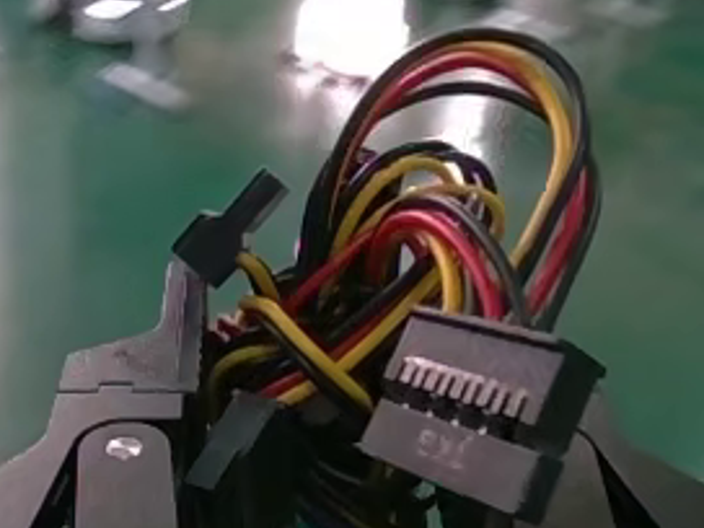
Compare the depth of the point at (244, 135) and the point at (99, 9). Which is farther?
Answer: The point at (99, 9)
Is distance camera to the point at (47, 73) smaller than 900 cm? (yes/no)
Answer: Yes
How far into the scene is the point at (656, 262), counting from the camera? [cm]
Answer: 319 cm
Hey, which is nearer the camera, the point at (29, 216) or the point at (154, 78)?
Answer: The point at (29, 216)
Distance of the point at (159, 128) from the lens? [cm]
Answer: 342 cm
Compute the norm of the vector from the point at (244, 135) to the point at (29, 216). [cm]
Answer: 85 cm
